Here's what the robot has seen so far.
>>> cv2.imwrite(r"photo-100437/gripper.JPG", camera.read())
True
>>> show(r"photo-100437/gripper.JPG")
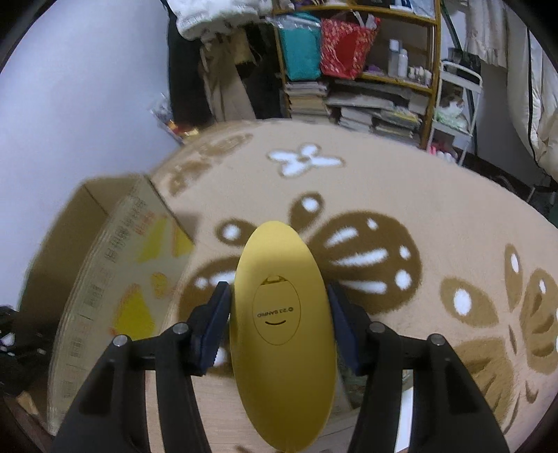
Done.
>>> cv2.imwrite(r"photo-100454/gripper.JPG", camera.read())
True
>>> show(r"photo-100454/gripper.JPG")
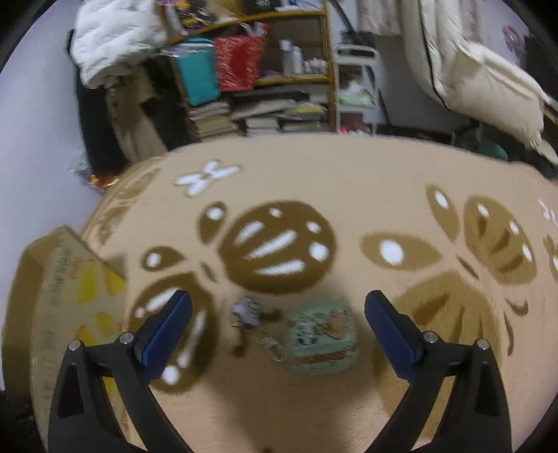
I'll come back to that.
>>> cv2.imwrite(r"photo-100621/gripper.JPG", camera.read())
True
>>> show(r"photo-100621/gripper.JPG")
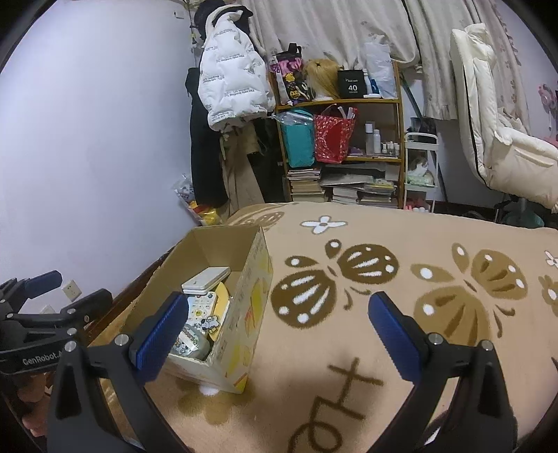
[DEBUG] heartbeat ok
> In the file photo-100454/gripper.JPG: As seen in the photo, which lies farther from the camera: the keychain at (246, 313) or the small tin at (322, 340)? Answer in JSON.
{"estimate": "keychain"}
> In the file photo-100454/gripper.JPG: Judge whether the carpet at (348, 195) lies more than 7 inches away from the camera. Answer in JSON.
{"estimate": true}
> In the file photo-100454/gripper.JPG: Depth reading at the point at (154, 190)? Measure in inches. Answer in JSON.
{"estimate_in": 12.6}
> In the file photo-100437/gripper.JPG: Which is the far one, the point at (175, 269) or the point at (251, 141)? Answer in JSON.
{"estimate": "point at (251, 141)"}
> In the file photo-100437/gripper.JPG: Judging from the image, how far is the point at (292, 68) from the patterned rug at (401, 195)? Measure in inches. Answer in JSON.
{"estimate_in": 32.4}
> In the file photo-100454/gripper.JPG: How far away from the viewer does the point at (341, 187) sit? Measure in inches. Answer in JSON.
{"estimate_in": 10.2}
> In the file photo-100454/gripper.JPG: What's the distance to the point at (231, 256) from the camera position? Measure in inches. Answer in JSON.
{"estimate_in": 8.4}
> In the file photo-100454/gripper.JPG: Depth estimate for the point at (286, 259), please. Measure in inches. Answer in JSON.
{"estimate_in": 8.1}
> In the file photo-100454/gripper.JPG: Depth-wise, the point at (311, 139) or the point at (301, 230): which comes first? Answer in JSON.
{"estimate": "point at (301, 230)"}
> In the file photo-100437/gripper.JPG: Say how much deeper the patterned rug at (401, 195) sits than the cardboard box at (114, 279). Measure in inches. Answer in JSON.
{"estimate_in": 4.5}
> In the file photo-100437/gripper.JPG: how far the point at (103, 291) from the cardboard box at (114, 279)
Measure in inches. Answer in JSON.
{"estimate_in": 0.6}
